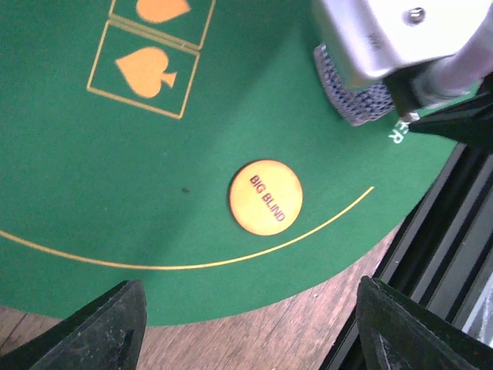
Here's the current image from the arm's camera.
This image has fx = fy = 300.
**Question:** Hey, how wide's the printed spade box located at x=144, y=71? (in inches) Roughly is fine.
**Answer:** 2 in

